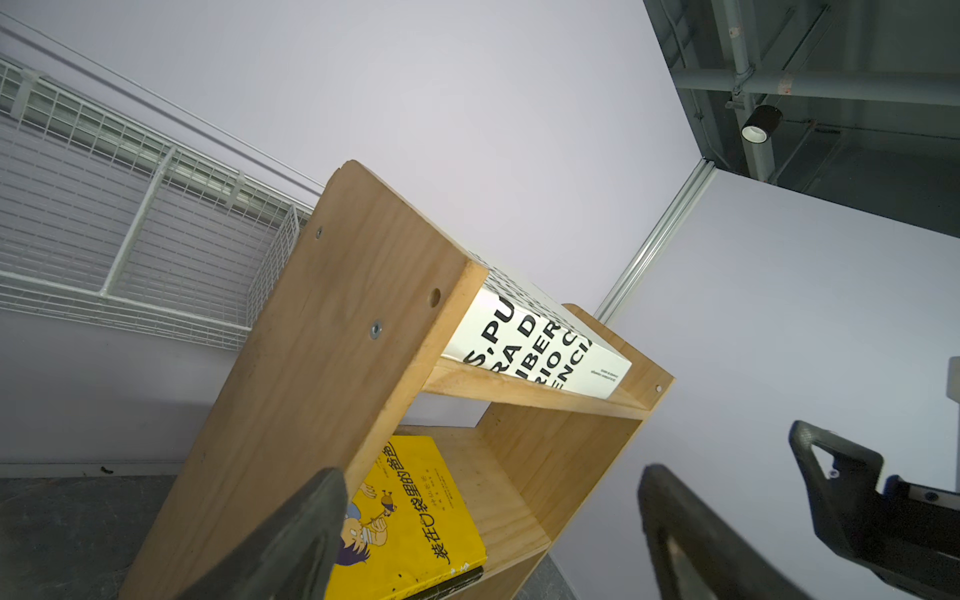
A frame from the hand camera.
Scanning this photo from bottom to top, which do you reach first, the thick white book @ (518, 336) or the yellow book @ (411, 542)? The yellow book.
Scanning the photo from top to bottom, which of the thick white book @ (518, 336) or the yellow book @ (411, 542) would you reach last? The yellow book.
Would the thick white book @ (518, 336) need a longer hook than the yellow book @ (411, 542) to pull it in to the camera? No.
